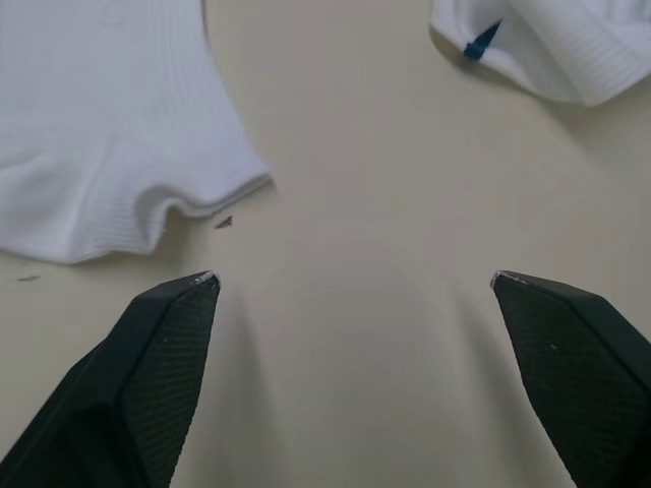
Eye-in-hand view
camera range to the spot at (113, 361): 0.060 meters.
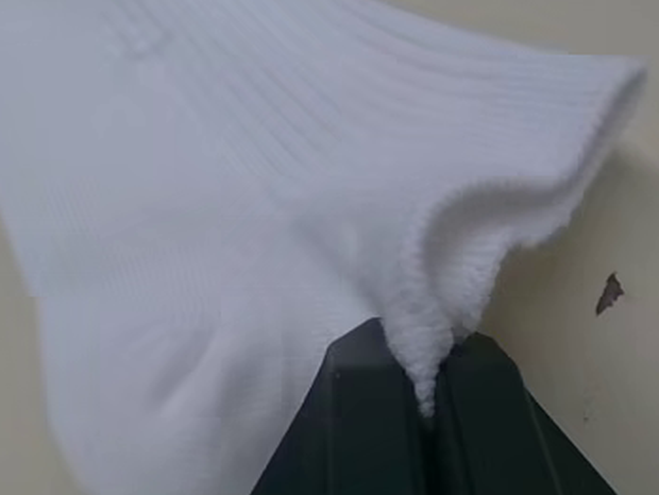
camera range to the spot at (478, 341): 0.087 meters.
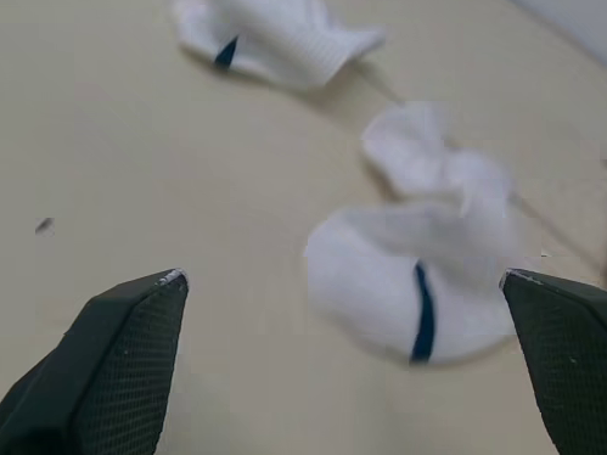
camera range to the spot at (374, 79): 0.300 meters.
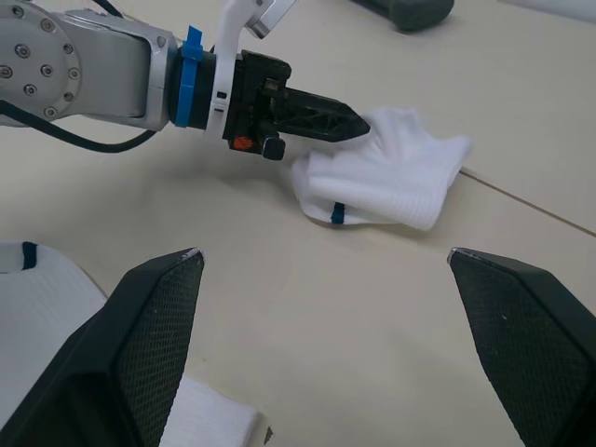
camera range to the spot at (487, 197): 0.256 meters.
